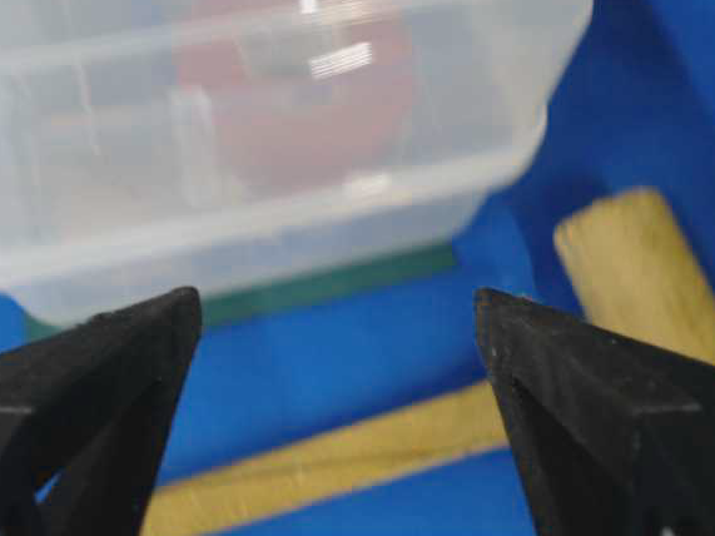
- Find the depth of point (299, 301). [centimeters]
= 30.8
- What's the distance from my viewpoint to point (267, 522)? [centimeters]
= 27.7
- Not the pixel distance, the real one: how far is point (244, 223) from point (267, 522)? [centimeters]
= 10.7
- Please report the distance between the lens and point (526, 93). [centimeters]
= 24.8
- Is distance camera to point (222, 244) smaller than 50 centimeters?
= Yes.
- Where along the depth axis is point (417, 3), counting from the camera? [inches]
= 9.0
